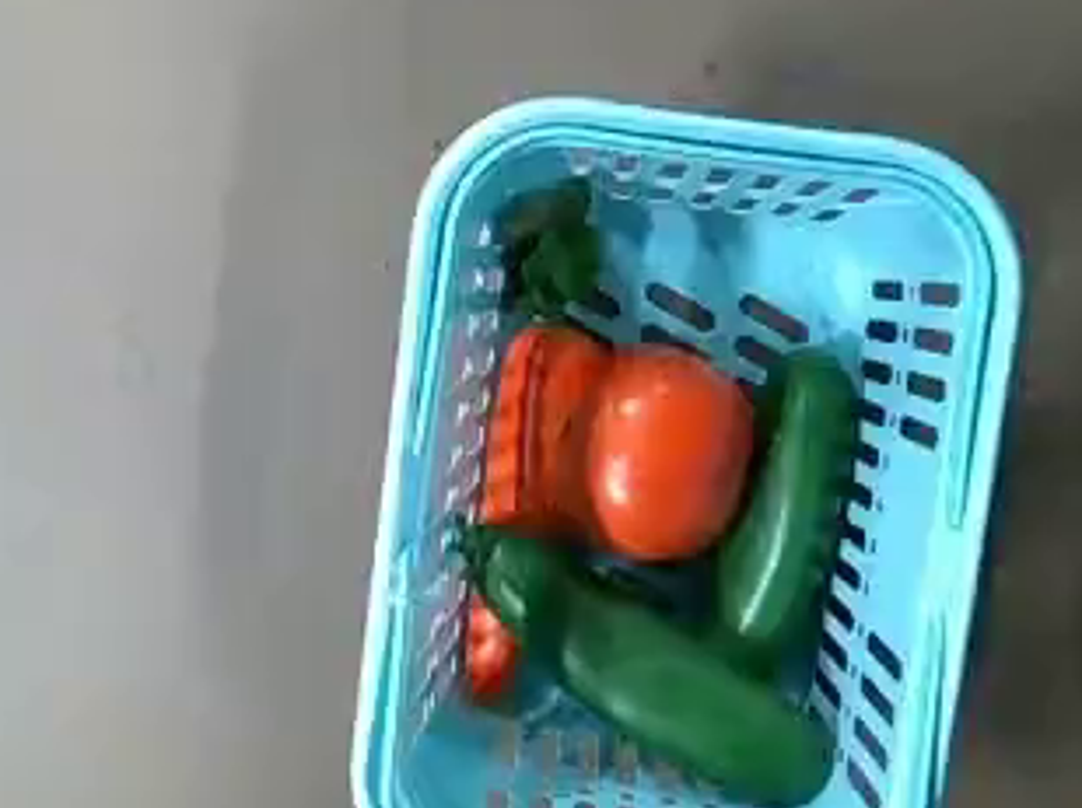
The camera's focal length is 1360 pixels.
Side to side, the width of the tomato is about 7cm.
Seen from the camera, of the tomato and the light-blue shopping basket the further one is the tomato.
